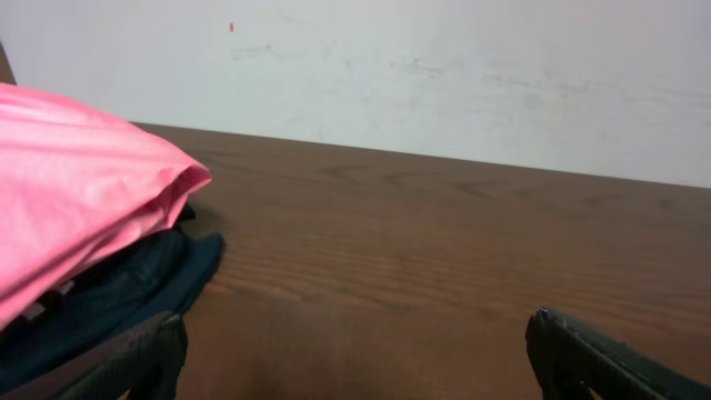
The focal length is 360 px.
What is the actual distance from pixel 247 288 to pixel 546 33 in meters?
0.537

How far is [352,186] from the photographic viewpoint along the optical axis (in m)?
0.507

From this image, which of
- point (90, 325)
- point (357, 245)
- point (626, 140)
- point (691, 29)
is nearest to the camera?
point (90, 325)

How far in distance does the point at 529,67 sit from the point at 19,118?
1.965 feet

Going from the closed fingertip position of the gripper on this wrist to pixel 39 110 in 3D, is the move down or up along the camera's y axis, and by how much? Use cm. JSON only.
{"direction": "up", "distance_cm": 9.8}

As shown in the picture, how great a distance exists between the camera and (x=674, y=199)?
592 millimetres

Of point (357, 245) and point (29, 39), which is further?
point (29, 39)

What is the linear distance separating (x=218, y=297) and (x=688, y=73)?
2.381 ft

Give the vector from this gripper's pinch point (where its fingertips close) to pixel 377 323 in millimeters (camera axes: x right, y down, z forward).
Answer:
(17, 71, 211)

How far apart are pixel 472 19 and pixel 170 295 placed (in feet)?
1.700

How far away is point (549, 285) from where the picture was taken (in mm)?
376

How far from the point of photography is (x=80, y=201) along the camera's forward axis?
0.228m

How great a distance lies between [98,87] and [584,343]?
725mm

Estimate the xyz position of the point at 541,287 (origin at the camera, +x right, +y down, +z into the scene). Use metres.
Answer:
(0.189, 0.089, 0.371)

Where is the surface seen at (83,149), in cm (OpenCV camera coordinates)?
(-19.2, -3.6, 24.9)

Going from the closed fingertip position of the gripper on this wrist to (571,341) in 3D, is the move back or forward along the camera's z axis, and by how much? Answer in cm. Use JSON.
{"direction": "back", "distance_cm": 1.9}

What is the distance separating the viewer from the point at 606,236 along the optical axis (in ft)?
1.546

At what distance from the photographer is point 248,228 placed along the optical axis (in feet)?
1.303

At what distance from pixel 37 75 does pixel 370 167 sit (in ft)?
1.825

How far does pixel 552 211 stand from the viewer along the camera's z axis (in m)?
0.510

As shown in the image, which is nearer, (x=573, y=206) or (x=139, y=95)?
(x=573, y=206)

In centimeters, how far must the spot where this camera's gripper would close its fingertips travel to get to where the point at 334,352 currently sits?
20.1

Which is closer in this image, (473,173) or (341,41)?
(341,41)

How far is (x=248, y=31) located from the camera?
1.756 ft

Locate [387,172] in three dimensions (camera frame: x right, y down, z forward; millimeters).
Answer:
(44, -43, 554)

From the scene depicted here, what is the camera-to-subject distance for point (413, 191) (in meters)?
0.514

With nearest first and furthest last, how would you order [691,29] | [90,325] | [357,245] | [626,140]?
1. [90,325]
2. [357,245]
3. [691,29]
4. [626,140]
